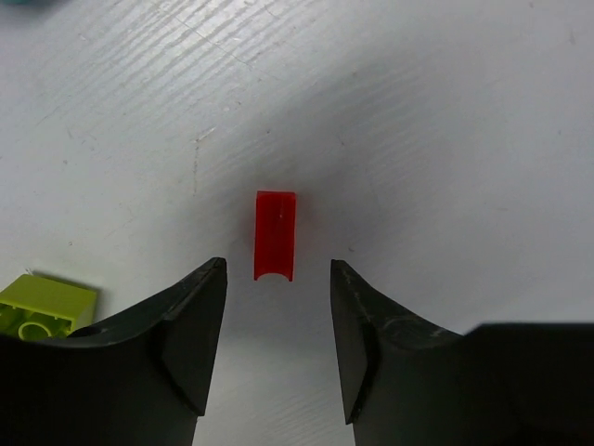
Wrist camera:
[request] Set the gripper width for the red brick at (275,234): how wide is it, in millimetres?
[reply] 16 mm
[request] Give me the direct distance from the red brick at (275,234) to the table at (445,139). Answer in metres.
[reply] 0.078 m
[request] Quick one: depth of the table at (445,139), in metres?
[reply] 0.145 m
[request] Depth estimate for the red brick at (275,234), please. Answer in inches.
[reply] 5.8 in
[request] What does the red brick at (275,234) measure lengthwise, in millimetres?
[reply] 33 mm
